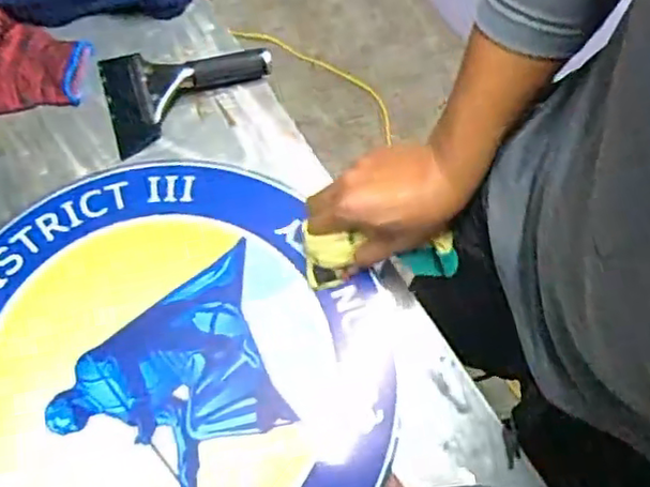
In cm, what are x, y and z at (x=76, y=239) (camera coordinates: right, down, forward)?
(-21.5, -0.4, 60.1)

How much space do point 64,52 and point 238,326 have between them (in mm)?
384

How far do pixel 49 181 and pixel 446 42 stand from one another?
1.26 meters

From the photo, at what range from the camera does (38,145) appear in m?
0.72

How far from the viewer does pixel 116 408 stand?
1.802 feet

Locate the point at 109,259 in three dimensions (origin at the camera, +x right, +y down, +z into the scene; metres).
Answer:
(-0.188, 0.014, 0.606)

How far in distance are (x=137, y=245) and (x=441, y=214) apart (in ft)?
0.91

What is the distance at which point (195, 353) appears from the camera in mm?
566

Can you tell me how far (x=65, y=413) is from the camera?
1.790 ft

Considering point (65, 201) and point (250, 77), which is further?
point (250, 77)

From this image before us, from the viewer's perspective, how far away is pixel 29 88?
2.377 ft

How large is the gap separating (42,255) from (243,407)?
8.75 inches

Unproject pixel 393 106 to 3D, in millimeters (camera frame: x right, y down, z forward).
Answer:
(170, -338, 1644)

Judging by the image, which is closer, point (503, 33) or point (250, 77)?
point (503, 33)

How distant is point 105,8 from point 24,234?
29.9 cm

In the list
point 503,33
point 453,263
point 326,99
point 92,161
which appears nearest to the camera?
point 503,33

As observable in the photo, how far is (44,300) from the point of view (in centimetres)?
59.2

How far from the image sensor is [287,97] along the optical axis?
1.61m

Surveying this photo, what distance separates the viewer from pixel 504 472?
0.59 m

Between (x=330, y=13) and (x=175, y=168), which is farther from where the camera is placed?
(x=330, y=13)

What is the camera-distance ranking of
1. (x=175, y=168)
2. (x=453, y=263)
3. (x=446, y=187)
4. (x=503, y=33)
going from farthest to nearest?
(x=175, y=168), (x=453, y=263), (x=446, y=187), (x=503, y=33)

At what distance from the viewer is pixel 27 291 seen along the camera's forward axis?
0.58 metres

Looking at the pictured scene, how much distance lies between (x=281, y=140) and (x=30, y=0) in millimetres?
310
